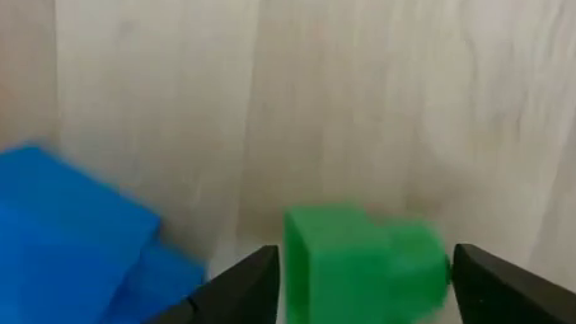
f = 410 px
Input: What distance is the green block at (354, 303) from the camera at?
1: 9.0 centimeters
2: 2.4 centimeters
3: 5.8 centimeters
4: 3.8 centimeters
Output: 1: 9.0 centimeters
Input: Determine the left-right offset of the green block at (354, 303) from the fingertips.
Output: left by 0.4 centimeters
